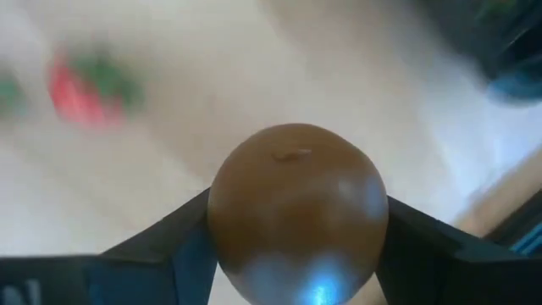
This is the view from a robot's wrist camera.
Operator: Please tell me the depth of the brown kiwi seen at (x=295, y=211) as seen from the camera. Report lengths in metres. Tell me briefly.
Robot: Roughly 0.068 m from the viewpoint.
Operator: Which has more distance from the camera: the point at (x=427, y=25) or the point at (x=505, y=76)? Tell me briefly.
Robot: That would be the point at (x=427, y=25).
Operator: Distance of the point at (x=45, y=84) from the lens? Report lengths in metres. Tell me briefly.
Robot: Its depth is about 0.134 m.
